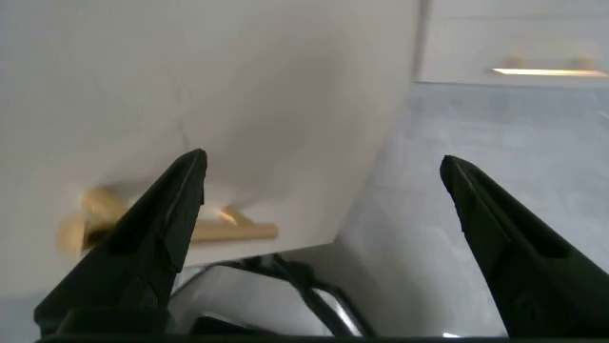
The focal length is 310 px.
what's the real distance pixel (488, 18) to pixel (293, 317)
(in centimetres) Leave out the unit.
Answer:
54.6
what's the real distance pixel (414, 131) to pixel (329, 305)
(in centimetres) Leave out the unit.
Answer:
45.5
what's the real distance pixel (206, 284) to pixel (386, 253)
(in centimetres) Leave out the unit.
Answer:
40.3
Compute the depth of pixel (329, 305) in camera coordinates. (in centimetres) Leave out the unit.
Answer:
50.6
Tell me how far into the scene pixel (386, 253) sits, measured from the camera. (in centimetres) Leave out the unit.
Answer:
72.2
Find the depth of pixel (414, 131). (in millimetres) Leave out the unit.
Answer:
744
